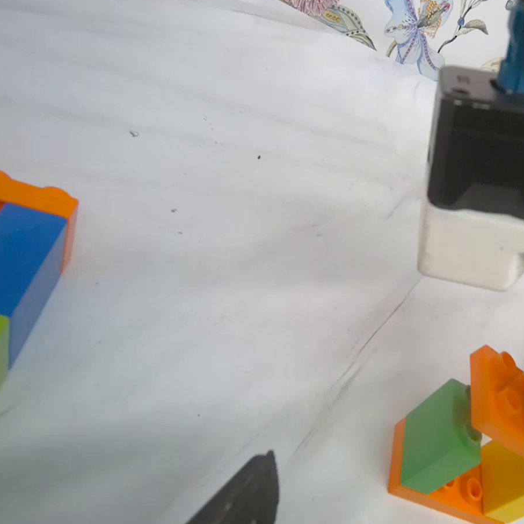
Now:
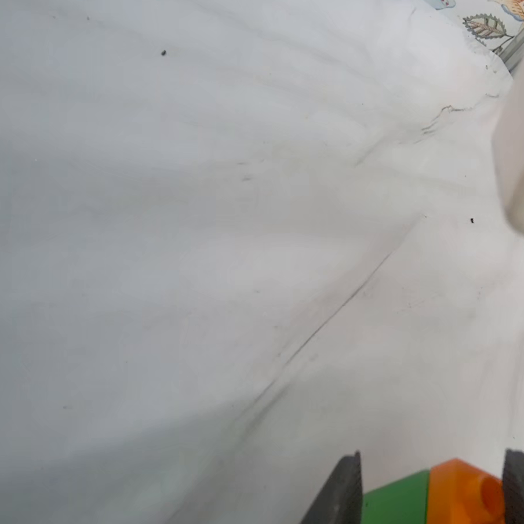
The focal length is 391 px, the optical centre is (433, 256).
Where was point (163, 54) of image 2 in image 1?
[258, 158]
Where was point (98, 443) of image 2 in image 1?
[266, 391]
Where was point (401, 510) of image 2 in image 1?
[443, 415]
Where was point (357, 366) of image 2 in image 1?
[403, 356]
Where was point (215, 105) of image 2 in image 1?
[293, 187]
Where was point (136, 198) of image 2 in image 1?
[260, 253]
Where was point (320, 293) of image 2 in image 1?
[373, 308]
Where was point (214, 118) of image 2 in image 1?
[294, 196]
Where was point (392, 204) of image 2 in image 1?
[416, 245]
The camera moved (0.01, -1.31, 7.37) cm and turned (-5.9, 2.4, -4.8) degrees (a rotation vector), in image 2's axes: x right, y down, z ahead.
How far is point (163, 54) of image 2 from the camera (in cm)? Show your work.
Same point in image 1: (258, 158)
Lens distortion: small, but non-square pixels can throw off triangulation
Estimated depth ≈ 17.5 cm
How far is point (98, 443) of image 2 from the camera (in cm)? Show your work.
Same point in image 1: (266, 391)
Lens distortion: small, but non-square pixels can throw off triangulation
Estimated depth ≈ 9.8 cm
